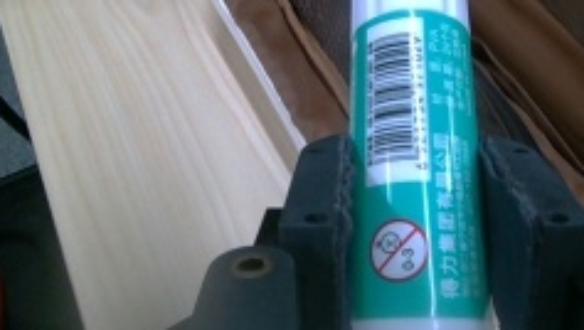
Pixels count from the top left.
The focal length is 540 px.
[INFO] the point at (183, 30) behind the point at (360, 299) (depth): 0.186 m
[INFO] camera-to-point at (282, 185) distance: 0.216 m
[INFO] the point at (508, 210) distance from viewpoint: 0.078 m
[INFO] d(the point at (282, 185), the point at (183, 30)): 0.106 m
